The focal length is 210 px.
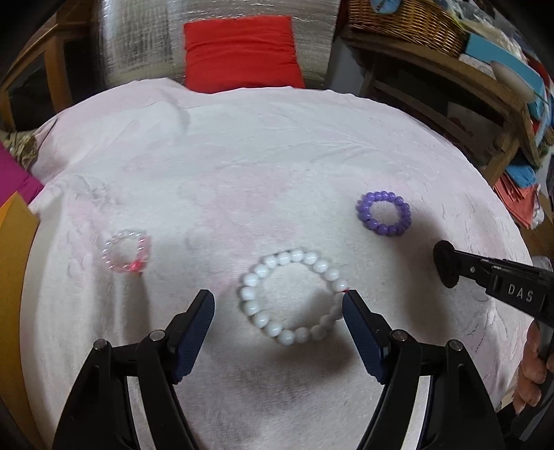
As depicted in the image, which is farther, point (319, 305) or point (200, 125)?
point (200, 125)

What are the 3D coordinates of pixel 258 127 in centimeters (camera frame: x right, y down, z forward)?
(-2.6, -15.6, 27.4)

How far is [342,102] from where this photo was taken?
1.355 ft

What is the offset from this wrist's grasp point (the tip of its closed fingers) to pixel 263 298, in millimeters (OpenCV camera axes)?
(-8, 4, 2)

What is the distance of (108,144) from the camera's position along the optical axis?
27.9 cm

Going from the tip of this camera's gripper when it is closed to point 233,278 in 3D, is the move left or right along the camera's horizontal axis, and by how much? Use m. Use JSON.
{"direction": "left", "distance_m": 0.029}

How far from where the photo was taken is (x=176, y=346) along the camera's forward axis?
0.066 meters

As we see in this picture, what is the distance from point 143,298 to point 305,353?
11.6 cm

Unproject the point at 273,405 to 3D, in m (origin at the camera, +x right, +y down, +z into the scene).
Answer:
(-0.001, 0.094, 0.092)

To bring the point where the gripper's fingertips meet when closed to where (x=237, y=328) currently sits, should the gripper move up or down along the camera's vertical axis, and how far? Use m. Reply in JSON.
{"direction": "down", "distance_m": 0.021}

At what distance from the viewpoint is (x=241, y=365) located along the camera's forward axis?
4.17 inches

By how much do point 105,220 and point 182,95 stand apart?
0.366 metres

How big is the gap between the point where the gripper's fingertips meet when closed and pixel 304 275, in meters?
0.025

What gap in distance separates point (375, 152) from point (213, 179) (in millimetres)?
214

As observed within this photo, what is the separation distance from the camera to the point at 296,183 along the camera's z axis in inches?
7.66

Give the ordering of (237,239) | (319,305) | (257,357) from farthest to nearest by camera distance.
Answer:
(237,239)
(319,305)
(257,357)

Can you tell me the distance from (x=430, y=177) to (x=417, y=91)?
30.83 inches

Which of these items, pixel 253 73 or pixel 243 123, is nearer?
pixel 243 123

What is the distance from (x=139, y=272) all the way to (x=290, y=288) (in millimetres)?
115

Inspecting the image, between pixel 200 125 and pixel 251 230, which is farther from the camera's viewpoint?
pixel 200 125

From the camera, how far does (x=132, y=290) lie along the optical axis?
0.423 ft

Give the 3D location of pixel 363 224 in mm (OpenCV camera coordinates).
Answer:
(75, -11, 172)

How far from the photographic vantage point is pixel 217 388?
0.096 m

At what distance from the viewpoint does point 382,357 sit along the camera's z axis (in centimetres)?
6.4

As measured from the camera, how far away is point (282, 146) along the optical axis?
23.7cm

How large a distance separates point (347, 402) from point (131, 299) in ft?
0.524

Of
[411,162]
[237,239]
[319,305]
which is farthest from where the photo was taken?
[411,162]
